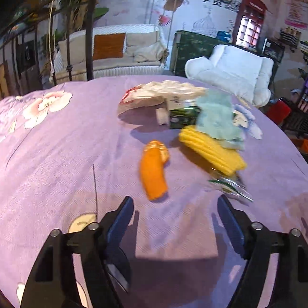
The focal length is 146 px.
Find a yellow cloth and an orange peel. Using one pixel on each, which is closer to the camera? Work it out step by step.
Yellow cloth: pixel (210, 152), depth ≈ 17.4 cm
Orange peel: pixel (154, 173), depth ≈ 14.9 cm
Compare the depths: 14.9 < 17.4
Closer to the camera: orange peel
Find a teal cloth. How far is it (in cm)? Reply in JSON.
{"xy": [218, 118], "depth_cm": 19.7}
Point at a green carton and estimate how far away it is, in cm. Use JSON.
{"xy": [183, 117], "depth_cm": 20.6}
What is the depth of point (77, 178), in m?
0.142
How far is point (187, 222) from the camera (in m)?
0.136
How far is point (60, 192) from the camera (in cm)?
12.5
